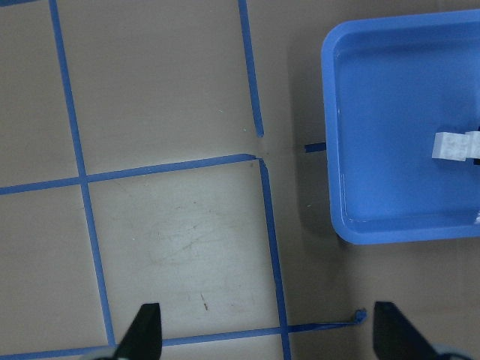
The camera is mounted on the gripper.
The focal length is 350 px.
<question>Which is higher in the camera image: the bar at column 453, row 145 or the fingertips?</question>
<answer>the bar at column 453, row 145</answer>
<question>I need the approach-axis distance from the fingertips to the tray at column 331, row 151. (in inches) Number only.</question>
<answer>10.3</answer>
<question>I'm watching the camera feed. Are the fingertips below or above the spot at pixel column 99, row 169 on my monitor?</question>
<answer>below</answer>
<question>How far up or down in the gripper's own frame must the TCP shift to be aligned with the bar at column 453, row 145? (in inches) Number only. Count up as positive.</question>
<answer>2.9</answer>
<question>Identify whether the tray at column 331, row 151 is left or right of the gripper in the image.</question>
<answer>right</answer>
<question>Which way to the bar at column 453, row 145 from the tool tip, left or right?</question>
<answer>right</answer>
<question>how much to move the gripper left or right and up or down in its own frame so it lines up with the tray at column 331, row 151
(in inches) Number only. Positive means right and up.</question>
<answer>[3.7, 2.6]</answer>
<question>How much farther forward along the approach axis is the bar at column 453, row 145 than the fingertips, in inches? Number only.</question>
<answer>10.5</answer>
